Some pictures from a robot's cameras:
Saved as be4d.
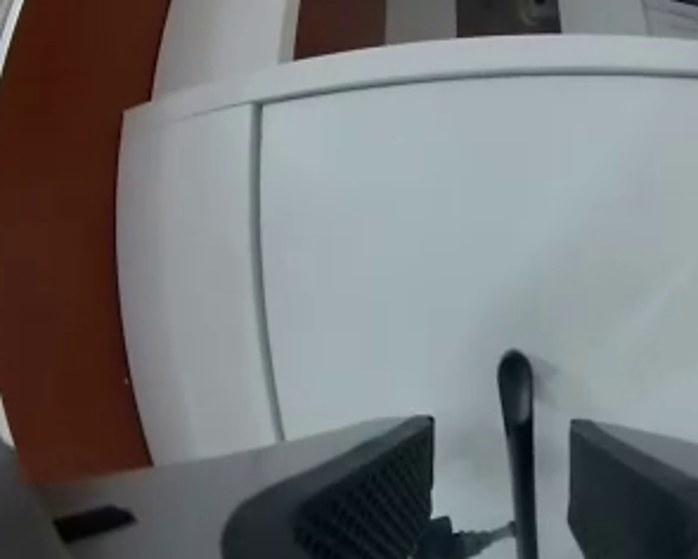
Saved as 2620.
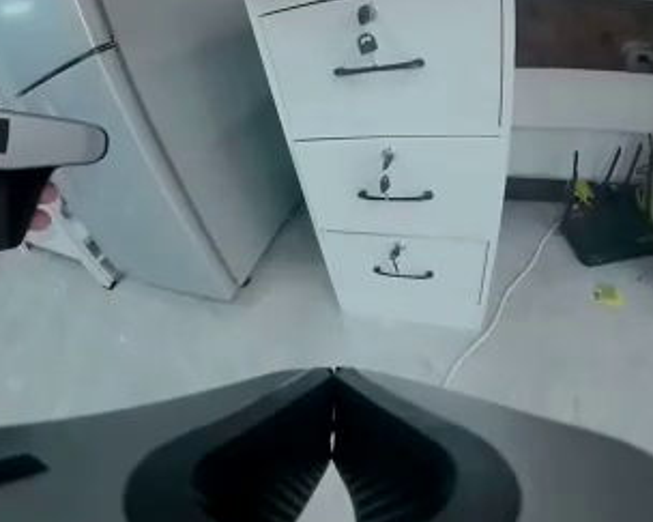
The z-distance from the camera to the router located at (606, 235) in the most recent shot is 0.698 m.
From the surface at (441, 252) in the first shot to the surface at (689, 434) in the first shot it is 0.108 m.
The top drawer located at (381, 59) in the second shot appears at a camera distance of 0.345 m.
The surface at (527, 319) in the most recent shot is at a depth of 0.661 m.
